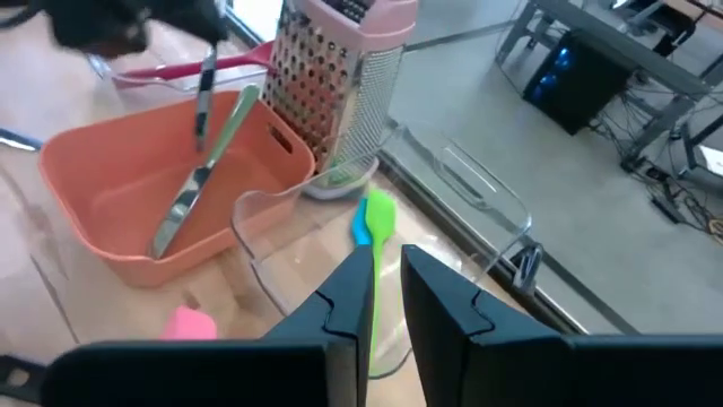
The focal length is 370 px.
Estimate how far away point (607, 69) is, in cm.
221.4
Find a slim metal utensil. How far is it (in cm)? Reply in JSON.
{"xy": [186, 198], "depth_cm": 34.9}
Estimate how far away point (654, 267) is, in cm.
185.8
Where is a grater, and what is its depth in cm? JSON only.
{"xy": [342, 37], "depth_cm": 30.4}
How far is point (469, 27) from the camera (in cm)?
317.5
